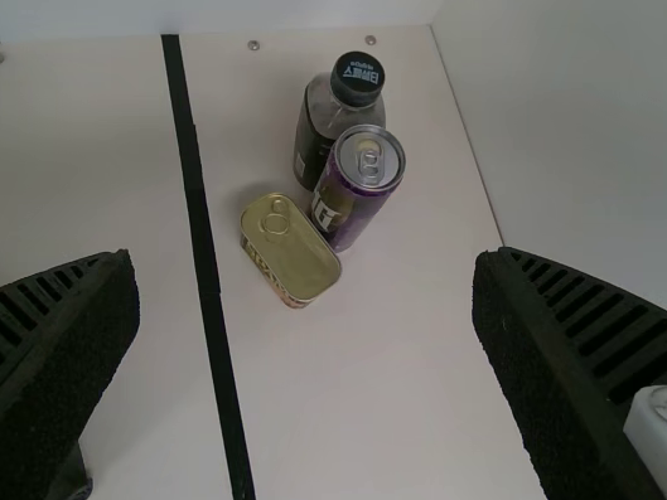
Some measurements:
[request] 30 cm — is the black strip at (204, 258) closer than that to the camera? Return a boolean.
[reply] False
[request] In this picture, how far from the camera is the gold tin at (290, 248), in cm? No need to be exact. Tell me briefly.
[reply] Close to 44 cm.
[request] Tell me which of pixel (6, 278) and pixel (440, 224) sits nearer to the lens. Tell me briefly.
[reply] Should be pixel (6, 278).
